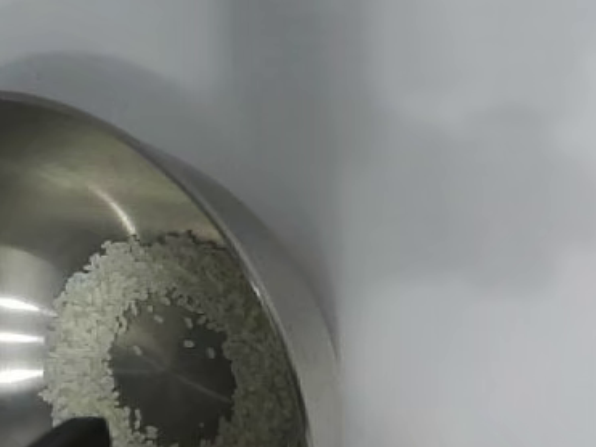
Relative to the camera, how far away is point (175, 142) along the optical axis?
345mm

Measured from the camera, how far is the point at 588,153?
0.282 meters

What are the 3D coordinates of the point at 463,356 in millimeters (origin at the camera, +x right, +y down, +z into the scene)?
(61, 49, 299)

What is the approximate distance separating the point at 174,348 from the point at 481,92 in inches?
6.20

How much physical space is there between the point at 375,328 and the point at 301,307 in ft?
0.206

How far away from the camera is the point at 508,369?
29.2 cm

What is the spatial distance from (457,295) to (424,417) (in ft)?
0.158

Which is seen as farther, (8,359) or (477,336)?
(8,359)

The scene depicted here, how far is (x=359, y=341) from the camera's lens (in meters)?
0.315

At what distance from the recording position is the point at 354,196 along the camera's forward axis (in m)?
0.316

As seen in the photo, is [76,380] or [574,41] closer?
[574,41]

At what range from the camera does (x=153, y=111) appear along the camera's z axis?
349 millimetres

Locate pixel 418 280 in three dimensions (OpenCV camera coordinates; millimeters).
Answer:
(45, 21, 306)

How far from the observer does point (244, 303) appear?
0.327 m

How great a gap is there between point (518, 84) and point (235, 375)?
0.510 feet

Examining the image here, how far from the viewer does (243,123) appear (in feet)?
1.094

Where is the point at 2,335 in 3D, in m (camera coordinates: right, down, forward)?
(-0.117, 0.045, 0.342)

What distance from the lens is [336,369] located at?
0.950ft

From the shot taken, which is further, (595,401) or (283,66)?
(283,66)

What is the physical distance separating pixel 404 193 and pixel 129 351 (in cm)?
13.1
